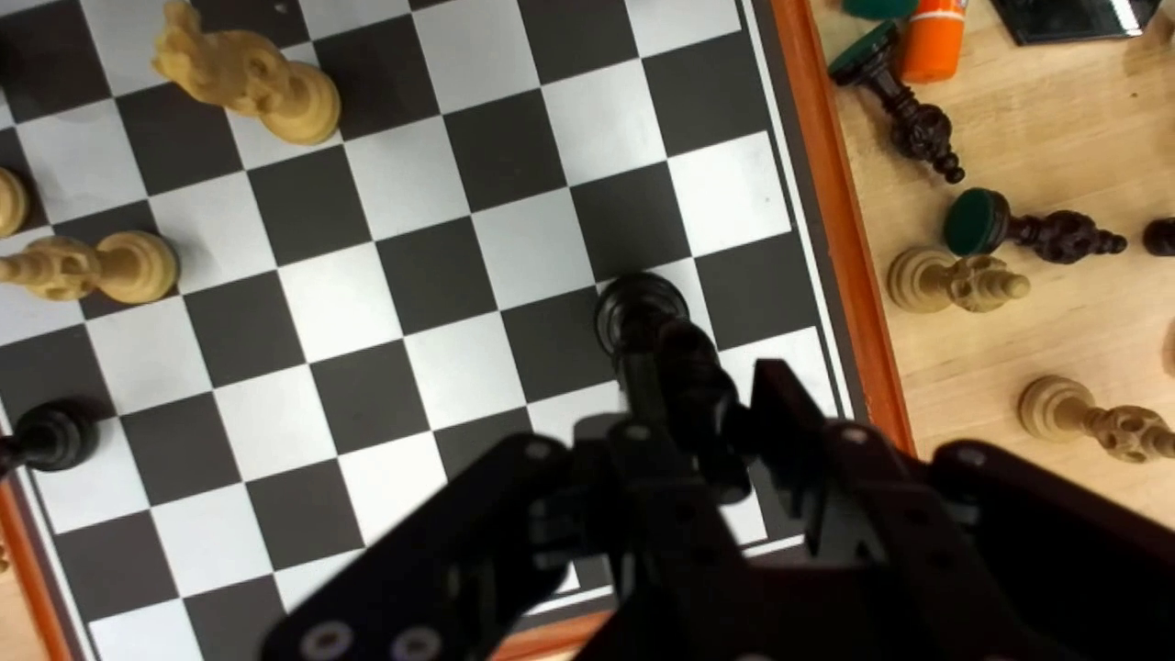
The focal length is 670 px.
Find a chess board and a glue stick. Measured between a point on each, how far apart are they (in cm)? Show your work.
Chess board: at (565, 148), depth ≈ 26.0 cm
Glue stick: at (936, 35), depth ≈ 25.7 cm
Gap in the image plane ≈ 14.8 cm
Depth gap = 26.0 - 25.7 = 0.3 cm
Distance = √(gap in the image plane² + depth gap²) = √(14.8² + 0.3²) = 14.8 cm
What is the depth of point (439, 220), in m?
0.263
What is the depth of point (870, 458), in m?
0.120
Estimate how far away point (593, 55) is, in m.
0.257
